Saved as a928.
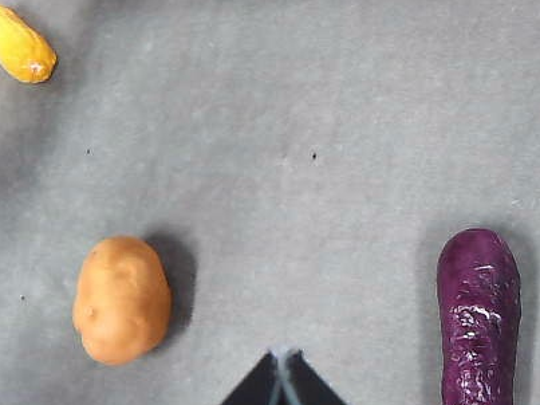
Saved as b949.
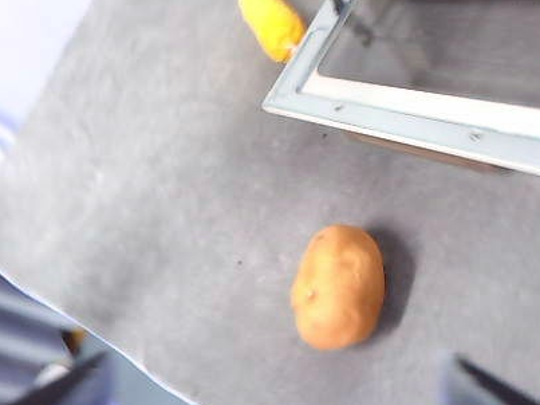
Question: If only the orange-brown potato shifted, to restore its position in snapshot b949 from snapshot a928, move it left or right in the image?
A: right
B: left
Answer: A: right

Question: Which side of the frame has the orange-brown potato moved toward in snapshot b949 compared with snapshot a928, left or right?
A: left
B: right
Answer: B: right

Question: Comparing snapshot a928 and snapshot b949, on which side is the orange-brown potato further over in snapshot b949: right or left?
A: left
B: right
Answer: B: right

